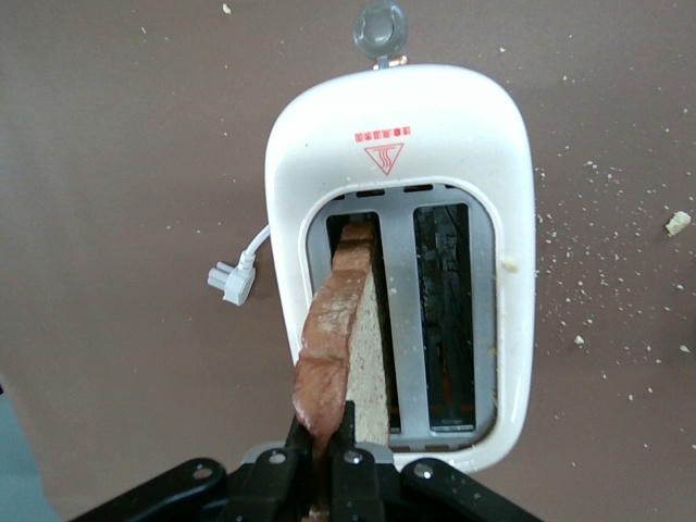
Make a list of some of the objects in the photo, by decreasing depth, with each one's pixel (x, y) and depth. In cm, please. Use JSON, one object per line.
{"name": "white power plug", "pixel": [236, 283], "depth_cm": 37.3}
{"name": "bread crumb", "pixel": [680, 220], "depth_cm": 33.1}
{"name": "bread crumb", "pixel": [510, 264], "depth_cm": 19.6}
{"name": "white toaster", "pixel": [437, 158], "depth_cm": 18.4}

